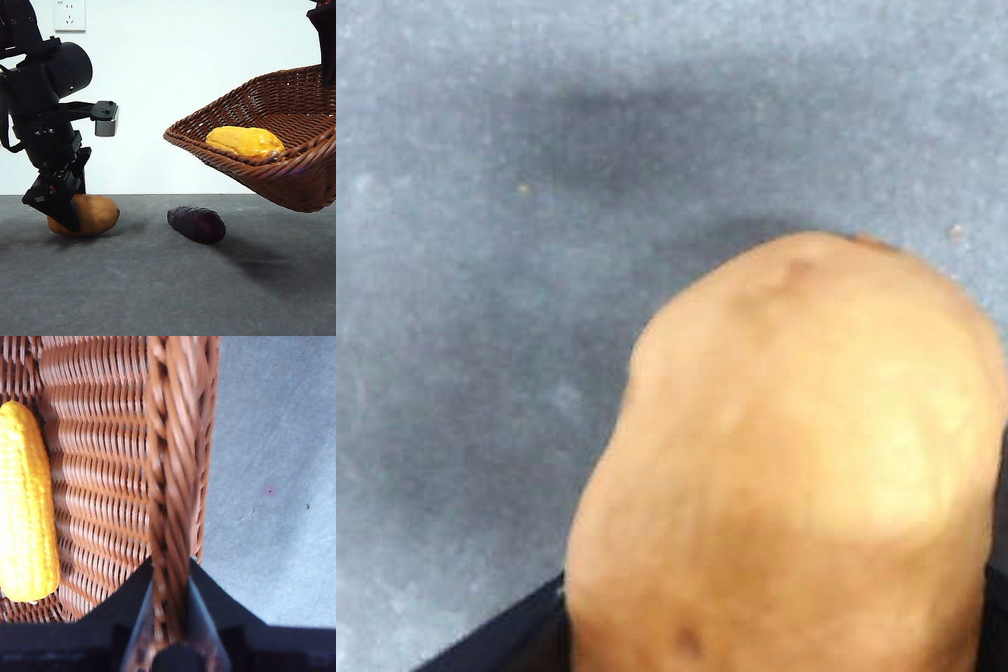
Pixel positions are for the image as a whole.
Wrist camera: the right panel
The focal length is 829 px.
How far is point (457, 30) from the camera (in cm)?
18.3
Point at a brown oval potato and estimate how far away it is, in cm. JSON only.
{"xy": [787, 550], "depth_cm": 9.2}
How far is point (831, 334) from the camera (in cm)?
9.7
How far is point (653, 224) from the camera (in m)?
0.170
